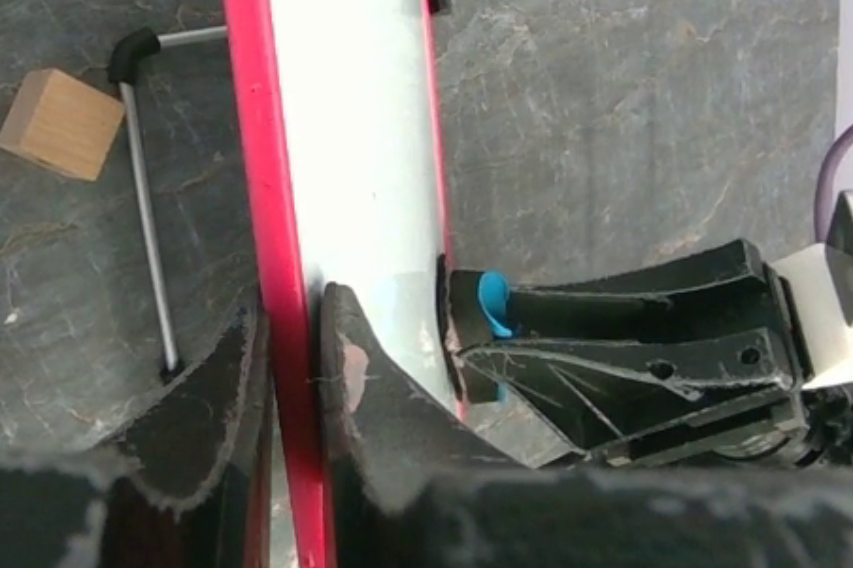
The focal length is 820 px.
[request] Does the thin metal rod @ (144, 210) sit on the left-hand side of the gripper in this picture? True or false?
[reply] true
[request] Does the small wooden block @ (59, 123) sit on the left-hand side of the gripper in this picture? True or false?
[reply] true
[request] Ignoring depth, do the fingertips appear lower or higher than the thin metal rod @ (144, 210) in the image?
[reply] In the image, the fingertips appear lower than the thin metal rod @ (144, 210).
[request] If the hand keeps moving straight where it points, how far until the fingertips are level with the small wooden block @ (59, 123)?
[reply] Close to 0.117m.
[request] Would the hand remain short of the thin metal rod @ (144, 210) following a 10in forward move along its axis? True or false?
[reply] false
